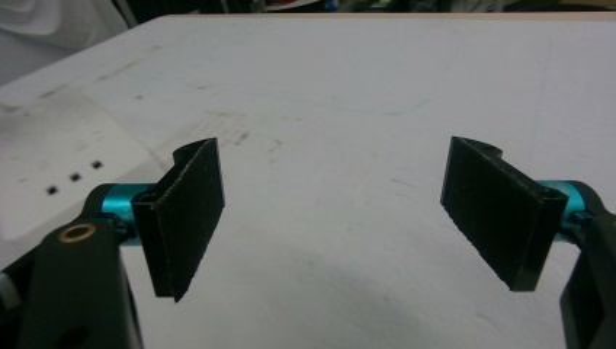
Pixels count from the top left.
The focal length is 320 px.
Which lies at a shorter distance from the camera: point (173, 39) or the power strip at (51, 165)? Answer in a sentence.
Of the two, point (173, 39) and the power strip at (51, 165), the one nearest the camera is the power strip at (51, 165).

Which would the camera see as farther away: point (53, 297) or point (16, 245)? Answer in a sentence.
Given point (53, 297) and point (16, 245), the farther one from the lens is point (16, 245).

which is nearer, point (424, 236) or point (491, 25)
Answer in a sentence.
Of the two, point (424, 236) and point (491, 25), the one nearest the camera is point (424, 236).

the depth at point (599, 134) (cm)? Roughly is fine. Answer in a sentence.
The camera's distance to point (599, 134) comes out to 19 cm.

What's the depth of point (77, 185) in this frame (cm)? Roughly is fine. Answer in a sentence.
The camera is separated from point (77, 185) by 19 cm.

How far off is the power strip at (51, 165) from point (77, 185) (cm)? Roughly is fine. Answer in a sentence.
The distance separating point (77, 185) and the power strip at (51, 165) is roughly 5 cm.

